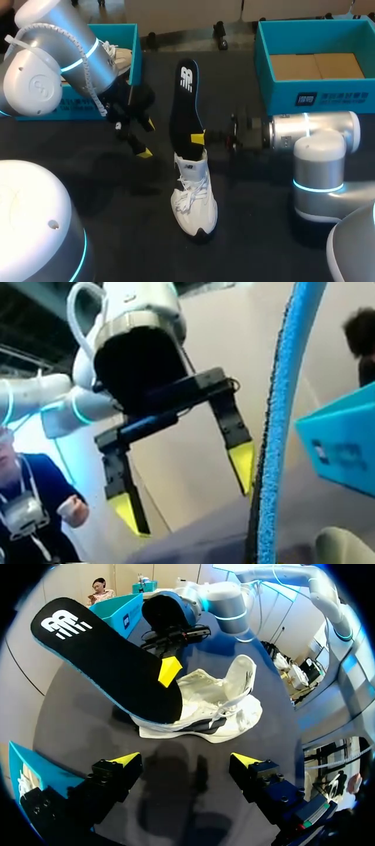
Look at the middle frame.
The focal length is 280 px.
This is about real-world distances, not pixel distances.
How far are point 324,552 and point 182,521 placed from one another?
190.8cm

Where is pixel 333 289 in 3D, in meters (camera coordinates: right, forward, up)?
(0.918, 1.562, 0.975)

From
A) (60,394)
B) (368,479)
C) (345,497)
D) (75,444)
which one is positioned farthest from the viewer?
(75,444)

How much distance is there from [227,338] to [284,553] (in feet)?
5.08

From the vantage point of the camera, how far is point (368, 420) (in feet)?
0.89

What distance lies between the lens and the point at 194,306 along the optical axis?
5.653ft

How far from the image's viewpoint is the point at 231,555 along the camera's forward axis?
43.9 centimetres

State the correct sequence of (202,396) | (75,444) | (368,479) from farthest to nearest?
(75,444) > (368,479) > (202,396)

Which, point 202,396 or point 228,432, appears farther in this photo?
point 202,396

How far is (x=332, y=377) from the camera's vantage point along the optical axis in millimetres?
1632

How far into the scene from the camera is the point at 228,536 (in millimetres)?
538

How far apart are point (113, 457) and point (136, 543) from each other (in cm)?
201.0

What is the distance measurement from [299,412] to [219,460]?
606mm

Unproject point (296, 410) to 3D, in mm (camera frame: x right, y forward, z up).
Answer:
(696, 1678, 87)

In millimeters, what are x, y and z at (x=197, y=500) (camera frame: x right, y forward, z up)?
(56, 1794, -510)

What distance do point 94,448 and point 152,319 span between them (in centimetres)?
200.9

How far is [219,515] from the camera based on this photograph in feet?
2.50

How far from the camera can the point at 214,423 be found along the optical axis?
1.64m

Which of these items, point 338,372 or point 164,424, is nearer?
point 164,424

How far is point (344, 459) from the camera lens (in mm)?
395

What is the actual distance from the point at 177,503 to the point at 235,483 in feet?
1.62

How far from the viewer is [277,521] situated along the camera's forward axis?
46.5cm

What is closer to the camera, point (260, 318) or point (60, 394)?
point (60, 394)
